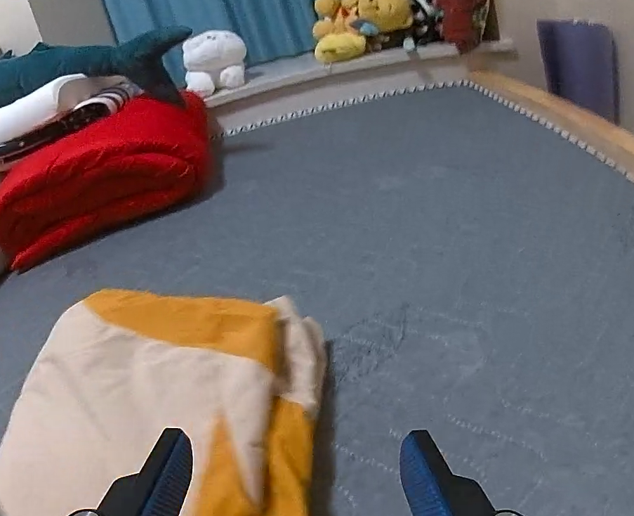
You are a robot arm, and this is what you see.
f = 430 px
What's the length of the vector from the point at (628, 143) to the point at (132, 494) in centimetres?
approx 90.4 centimetres

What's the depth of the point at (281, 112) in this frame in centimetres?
136.4 centimetres.

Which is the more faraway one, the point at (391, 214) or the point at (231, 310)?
The point at (391, 214) is more distant.

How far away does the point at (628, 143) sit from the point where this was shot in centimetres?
The camera is 65.4 centimetres from the point at (628, 143).

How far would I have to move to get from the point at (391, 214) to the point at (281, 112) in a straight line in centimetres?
It's about 82.3 centimetres.

